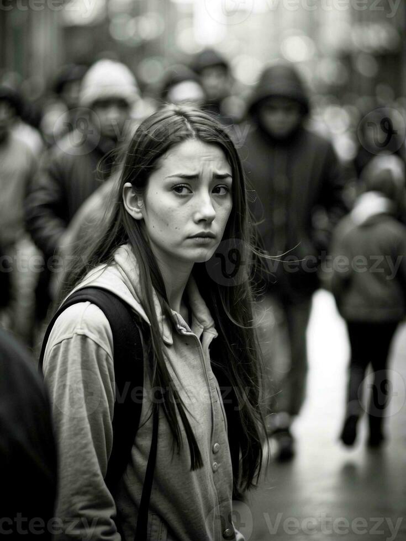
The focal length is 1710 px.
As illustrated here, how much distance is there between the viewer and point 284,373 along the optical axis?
13.9 m

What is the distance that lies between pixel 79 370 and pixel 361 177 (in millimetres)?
17540

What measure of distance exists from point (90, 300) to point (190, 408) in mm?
526

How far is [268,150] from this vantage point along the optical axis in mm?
12102

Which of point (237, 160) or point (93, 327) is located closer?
point (93, 327)

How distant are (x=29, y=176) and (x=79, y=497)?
1122 cm

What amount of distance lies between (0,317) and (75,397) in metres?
11.5

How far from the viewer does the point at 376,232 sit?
12.4m

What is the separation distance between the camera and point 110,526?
414cm

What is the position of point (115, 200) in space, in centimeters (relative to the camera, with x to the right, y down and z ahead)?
(-26, -21, 512)

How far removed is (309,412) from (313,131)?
2.44 meters

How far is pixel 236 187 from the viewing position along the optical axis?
5129 mm

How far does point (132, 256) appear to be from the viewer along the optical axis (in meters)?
4.82

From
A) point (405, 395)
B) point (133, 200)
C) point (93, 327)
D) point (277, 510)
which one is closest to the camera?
point (93, 327)

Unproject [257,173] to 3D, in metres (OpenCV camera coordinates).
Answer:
(0.38, -0.67, 11.90)

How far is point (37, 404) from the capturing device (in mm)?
2965

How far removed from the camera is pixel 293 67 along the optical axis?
13.6 meters

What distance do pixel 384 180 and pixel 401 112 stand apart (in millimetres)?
35234

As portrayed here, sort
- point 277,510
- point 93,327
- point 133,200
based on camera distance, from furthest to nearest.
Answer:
1. point 277,510
2. point 133,200
3. point 93,327

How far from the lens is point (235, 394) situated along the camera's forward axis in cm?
517

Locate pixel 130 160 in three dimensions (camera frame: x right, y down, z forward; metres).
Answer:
(-0.21, -0.32, 4.96)

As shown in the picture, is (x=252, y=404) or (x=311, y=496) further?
(x=311, y=496)

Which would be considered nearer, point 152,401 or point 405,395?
point 152,401
